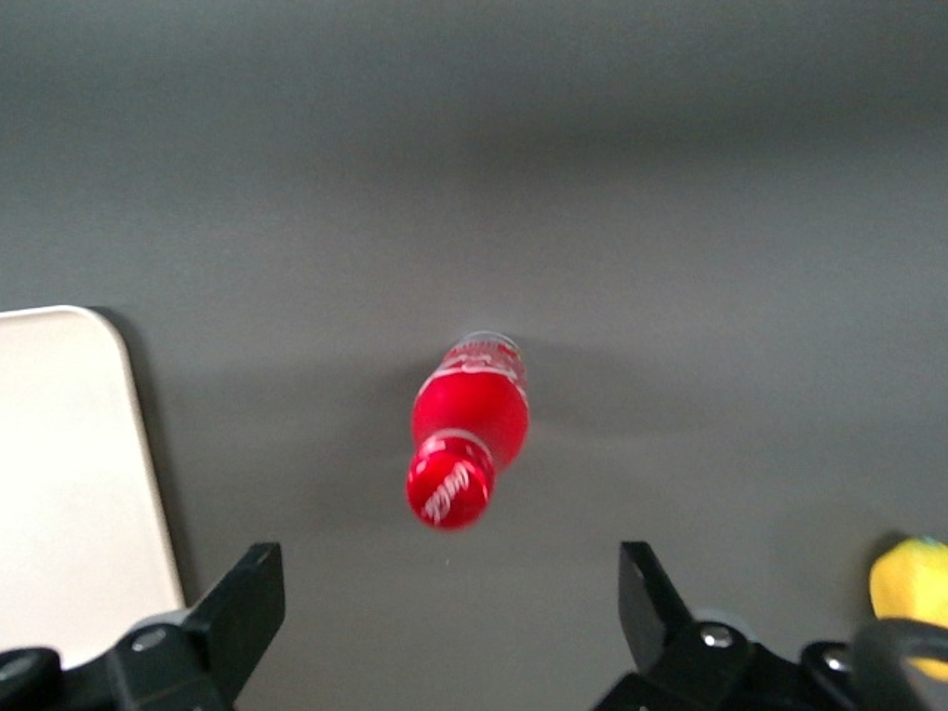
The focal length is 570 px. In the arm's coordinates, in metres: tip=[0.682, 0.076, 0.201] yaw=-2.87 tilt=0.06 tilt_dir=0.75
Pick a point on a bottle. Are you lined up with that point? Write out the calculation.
Bottle: at (471, 414)
Where the gripper would land: (453, 516)
Offset right in the image ≈ 0.004 m
Offset up in the image ≈ 0.024 m
Image right, in the arm's axes = (cos(yaw), sin(yaw)) = (cos(-2.87), sin(-2.87)) = (-0.963, -0.268)
Image up, in the arm's axes = (-sin(yaw), cos(yaw)) = (0.268, -0.963)
Move = offset right * image right + offset up * image up = 0.004 * (-0.963, -0.268) + 0.024 * (0.268, -0.963) = (0.003, -0.024) m
Target = tip + move = (0.682, 0.076) + (0.003, -0.024) = (0.685, 0.052) m
Distance to move = sqrt(0.003^2 + (-0.024)^2) = 0.024 m
Lined up (within 0.02 m)? 0.024 >= 0.02, so no
